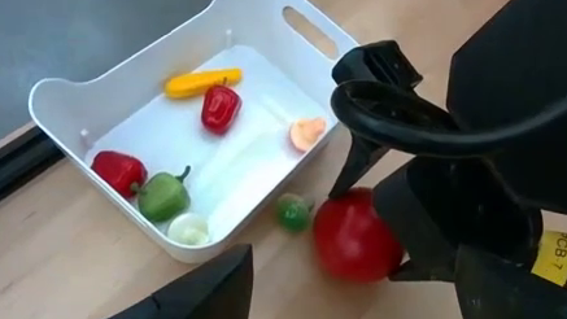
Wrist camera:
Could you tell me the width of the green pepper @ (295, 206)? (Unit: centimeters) 2.5 centimetres.
